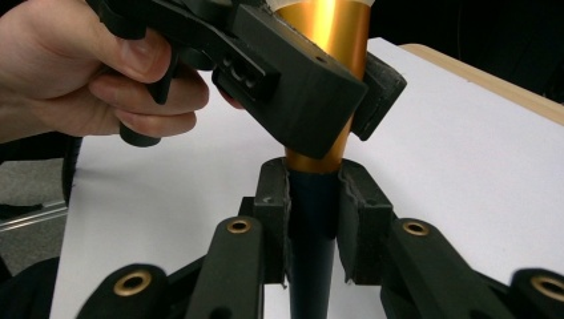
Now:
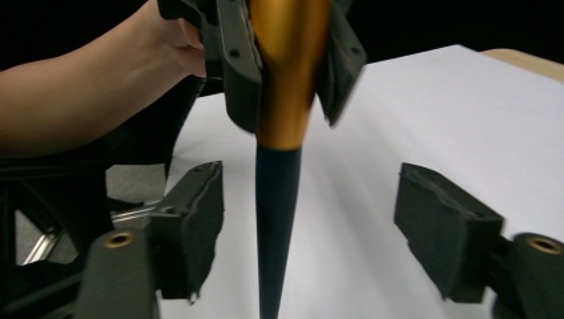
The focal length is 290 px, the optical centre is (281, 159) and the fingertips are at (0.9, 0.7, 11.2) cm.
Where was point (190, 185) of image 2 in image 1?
[107, 306]
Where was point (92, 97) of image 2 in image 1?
out of view
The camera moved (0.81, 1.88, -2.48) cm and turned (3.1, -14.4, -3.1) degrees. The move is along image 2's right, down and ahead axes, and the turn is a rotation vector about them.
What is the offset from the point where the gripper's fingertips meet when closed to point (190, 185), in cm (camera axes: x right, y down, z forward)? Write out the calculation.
In image 1: (107, 306)
Lens distortion: small
Corrected for the turn = (107, 306) rotated by (-3.1, 14.4, 3.1) degrees = (185, 302)
Disparity in y = 302 - 185 = 117 px
Pixels from centre = 302 - 159 = 143 px
Depth = (focal length * move down - pixels from centre * move ahead) / disparity = (290 * 1.88 - 143 * (-2.48)) / 117 = (545.2 - (-354.64)) / 117 = 899.84 / 117 = 7.7 cm
Right of the camera = (x - centre x) * depth / focal length = (190 - 281) * 7.7 / 290 = -2.4 cm
Down from the camera = (y - centre y) * depth / focal length = (185 - 159) * 7.7 / 290 = 0.7 cm
Offset = (right, down, depth) - fingertips = (-2.4, 0.7, 7.7) - (0.9, 0.7, 11.2) = (-3.3, 0.0, -3.5) cm
Would closing now pinch that exact spot? maybe
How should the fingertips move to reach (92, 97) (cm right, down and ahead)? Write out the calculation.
In image 1: out of view, so can't triangulate
Depth by eye ≈ 26.7 cm
Right of the camera ≈ -17.6 cm
Down from the camera ≈ -5.7 cm
Offset = (right, down, depth) - fingertips = (-17.6, -5.7, 26.7) - (0.9, 0.7, 11.2) = (-18.5, -6.4, 15.5) cm
Would closing now pinch that exact spot? no
